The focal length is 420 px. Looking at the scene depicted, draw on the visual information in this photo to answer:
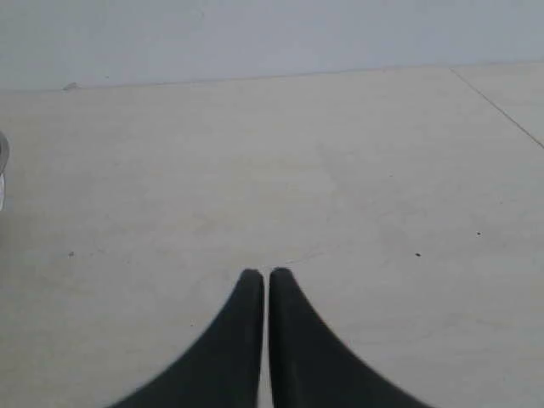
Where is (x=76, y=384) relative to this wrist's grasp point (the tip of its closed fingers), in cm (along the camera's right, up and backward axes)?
(-12.3, -9.4, -14.8)

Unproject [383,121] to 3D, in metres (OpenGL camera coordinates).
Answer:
(0.145, 0.083, -0.537)

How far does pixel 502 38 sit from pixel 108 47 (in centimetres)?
60.2

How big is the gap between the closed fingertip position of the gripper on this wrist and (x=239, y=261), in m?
0.232

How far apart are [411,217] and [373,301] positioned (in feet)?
0.353

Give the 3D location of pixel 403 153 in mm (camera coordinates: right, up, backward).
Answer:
(150, 37, -475)

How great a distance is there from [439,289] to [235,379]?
0.294 m

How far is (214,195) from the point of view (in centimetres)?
42.0

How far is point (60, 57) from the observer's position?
2.001 ft

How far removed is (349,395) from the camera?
2.43 inches

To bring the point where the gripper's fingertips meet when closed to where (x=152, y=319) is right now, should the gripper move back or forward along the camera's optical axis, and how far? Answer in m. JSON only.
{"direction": "forward", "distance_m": 0.186}

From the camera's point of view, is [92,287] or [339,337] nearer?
[339,337]

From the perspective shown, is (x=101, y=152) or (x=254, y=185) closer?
(x=254, y=185)

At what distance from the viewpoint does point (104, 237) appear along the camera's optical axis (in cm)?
37.4

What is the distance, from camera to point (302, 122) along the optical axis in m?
0.535

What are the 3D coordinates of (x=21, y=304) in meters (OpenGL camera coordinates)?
(-0.187, -0.089, -0.318)

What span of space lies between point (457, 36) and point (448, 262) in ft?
1.482

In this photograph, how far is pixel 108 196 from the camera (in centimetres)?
42.2

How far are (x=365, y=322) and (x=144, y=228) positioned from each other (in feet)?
0.689

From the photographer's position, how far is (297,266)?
0.343 metres

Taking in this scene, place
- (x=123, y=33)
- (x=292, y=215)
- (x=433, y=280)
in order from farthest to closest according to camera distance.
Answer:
(x=123, y=33), (x=292, y=215), (x=433, y=280)

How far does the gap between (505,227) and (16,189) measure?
0.473 metres

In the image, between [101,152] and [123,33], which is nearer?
[101,152]

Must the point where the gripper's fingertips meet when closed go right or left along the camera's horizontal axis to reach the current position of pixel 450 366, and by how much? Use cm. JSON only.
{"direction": "right", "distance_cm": 11.7}

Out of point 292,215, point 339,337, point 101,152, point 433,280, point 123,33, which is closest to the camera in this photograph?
point 339,337

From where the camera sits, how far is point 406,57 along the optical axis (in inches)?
26.26

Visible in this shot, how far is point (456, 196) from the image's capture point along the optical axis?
412 millimetres
